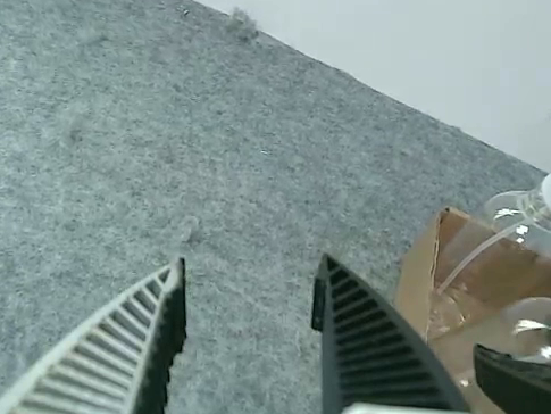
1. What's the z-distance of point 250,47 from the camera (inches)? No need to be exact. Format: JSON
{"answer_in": 15}
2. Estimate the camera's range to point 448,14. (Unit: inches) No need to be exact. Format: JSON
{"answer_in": 17}
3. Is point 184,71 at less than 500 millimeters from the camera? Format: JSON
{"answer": true}
